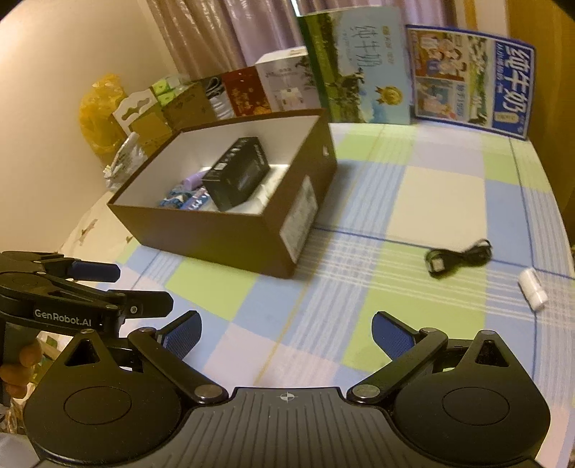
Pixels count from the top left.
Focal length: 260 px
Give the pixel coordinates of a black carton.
<238, 176>
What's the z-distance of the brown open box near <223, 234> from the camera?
317mm
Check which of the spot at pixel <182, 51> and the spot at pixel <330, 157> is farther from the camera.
The spot at pixel <182, 51>
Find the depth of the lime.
No lime in this image
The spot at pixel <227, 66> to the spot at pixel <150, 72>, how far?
623mm
